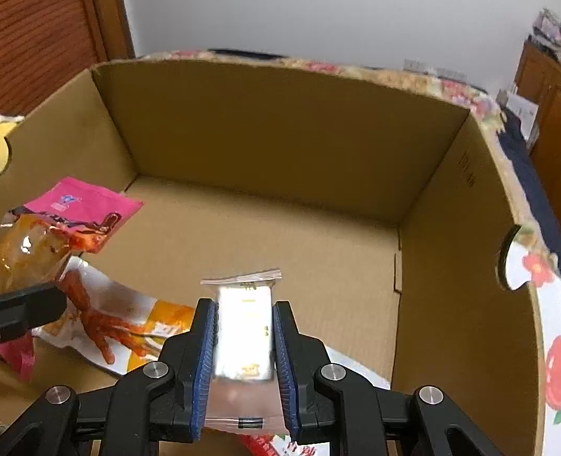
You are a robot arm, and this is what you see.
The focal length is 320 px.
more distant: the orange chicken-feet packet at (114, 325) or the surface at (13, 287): orange chicken-feet packet at (114, 325)
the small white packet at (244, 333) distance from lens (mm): 112
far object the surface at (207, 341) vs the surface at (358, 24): surface at (358, 24)
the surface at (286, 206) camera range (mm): 287
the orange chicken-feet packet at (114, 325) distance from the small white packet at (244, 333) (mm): 127
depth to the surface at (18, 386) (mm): 158
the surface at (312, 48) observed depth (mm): 1757
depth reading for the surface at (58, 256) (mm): 121
